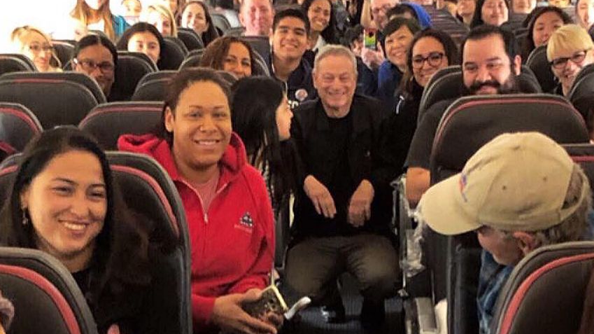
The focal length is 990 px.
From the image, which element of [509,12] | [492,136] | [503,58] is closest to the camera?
[492,136]

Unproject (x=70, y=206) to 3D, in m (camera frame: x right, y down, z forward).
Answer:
(-0.62, 0.11, 2.71)

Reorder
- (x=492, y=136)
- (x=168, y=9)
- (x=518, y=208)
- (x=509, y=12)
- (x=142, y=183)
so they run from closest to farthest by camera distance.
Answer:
(x=518, y=208), (x=142, y=183), (x=492, y=136), (x=168, y=9), (x=509, y=12)

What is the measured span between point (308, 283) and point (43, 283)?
304cm

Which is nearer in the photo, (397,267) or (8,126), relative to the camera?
(8,126)

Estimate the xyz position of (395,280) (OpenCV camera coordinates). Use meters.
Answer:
(0.52, 0.59, 5.15)

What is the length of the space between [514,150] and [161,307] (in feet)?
3.90

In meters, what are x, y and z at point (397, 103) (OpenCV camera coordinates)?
(0.67, -0.42, 6.60)

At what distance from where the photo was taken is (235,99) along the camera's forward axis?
177 inches

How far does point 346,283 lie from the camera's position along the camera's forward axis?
6285 millimetres

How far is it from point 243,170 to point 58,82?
5.10ft

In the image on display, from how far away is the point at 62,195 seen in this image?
2720 millimetres

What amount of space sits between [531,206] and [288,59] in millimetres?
4440

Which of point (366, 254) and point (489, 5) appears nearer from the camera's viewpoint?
point (366, 254)

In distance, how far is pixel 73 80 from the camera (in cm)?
513

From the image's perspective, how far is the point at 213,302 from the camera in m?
3.50

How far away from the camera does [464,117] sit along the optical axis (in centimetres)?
379

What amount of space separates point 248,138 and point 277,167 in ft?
0.85

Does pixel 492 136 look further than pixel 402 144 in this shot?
No

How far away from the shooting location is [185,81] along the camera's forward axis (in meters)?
3.78

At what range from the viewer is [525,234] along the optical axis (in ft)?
7.82

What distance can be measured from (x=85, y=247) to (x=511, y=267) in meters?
1.17

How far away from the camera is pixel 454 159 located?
382cm
